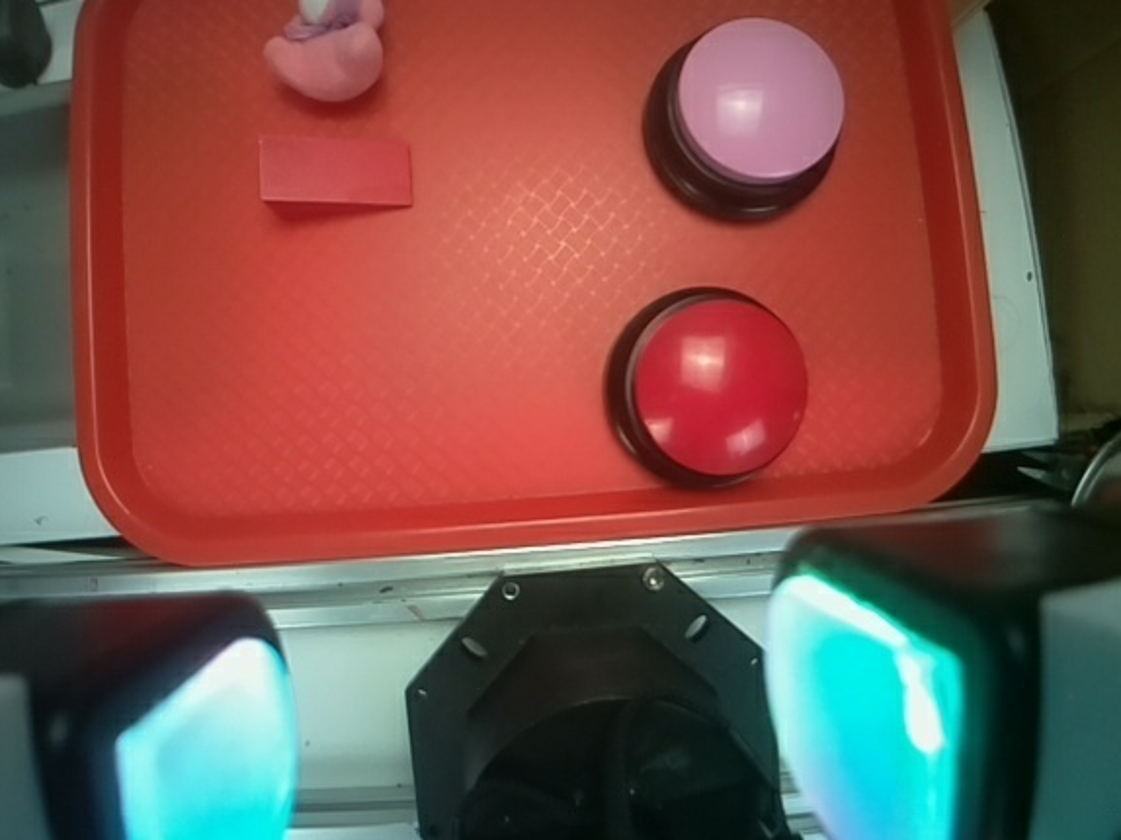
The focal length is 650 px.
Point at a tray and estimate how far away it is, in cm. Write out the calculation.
Location: (137, 489)
Edge pixels: (73, 247), (977, 221)
Size in pixels = sqrt((977 - 73)^2 + (247 - 221)^2) = 904 px
True size: about 42.3 cm
Distance from the camera = focal length * true size / size in pixels = 650 * 42.3 / 904 = 30.4 cm
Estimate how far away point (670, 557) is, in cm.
29.2
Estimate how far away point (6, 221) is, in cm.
30.6
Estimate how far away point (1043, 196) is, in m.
0.311
